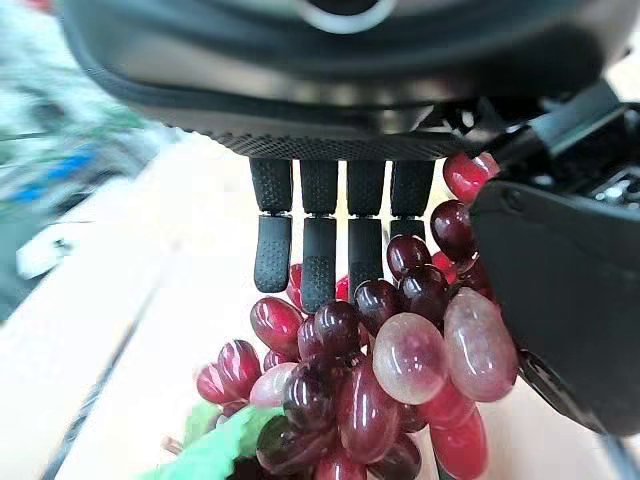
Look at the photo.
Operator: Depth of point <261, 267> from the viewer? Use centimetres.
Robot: 12.5 cm.
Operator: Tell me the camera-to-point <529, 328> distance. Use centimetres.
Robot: 7.2 cm.
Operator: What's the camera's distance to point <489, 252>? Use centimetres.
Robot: 7.2 cm.
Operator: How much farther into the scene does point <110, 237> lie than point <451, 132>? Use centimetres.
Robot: 19.1 cm.
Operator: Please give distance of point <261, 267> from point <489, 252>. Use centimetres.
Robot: 8.5 cm.
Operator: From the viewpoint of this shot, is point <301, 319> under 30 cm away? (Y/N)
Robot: Y.
